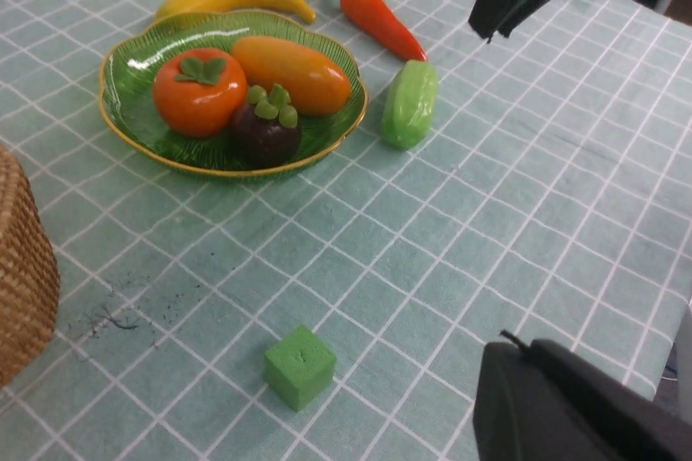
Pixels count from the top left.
### If the only one of the green block near x=300, y=361 and the cucumber left unmoved is the one nearest the lens, is the cucumber left unmoved?
No

### Suppose something hits the cucumber on the side next to the green block near x=300, y=361. Does the cucumber move right or left in the image?
Right

### In a depth map where nearer surfaces are rendered brighter, which of the cucumber or the green block near x=300, y=361 would appear darker?
The cucumber

### Would a left-to-right scan of this photo reach the green block near x=300, y=361 before the cucumber?
Yes

